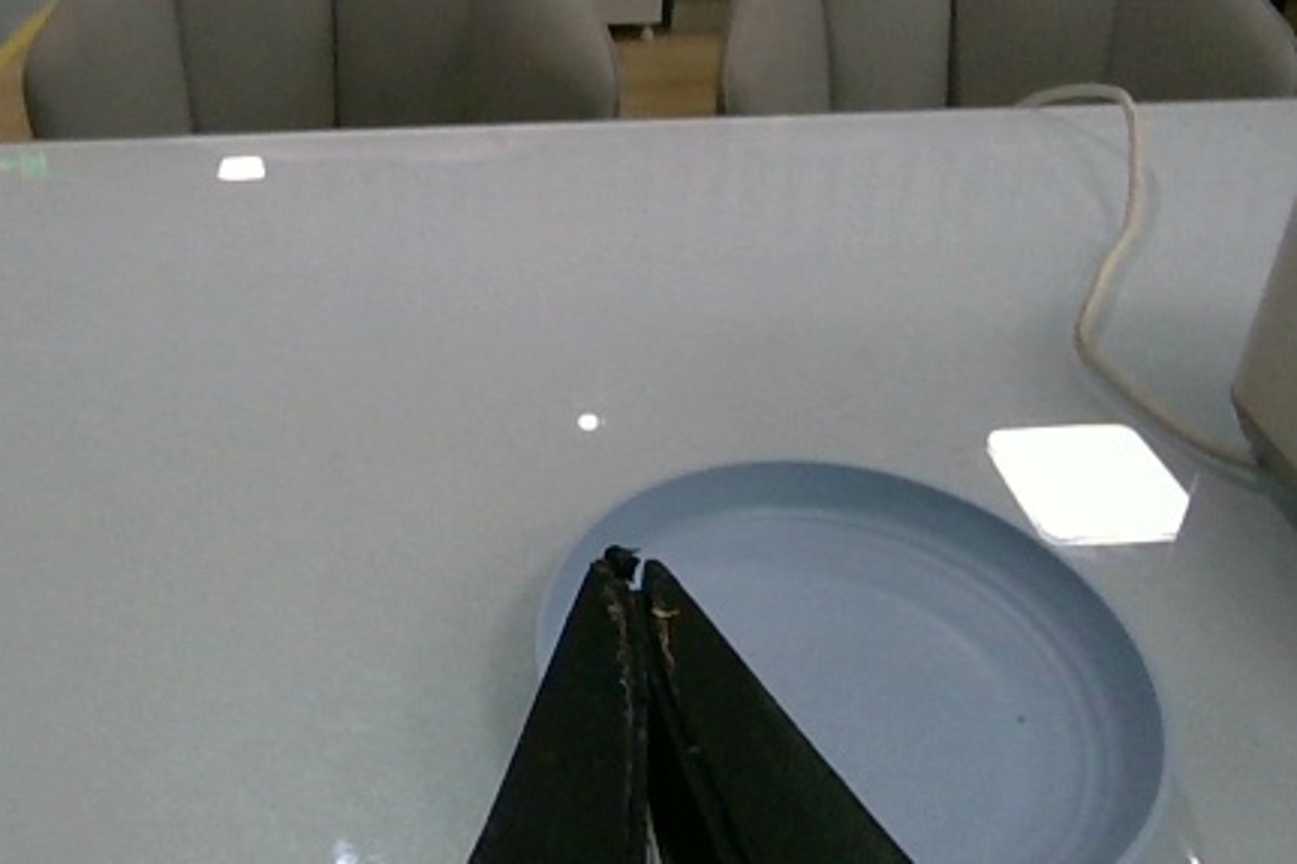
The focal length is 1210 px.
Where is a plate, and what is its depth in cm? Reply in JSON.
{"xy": [940, 681], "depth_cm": 41.0}
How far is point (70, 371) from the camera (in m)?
0.597
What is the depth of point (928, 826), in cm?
36.1
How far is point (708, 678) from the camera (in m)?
0.081
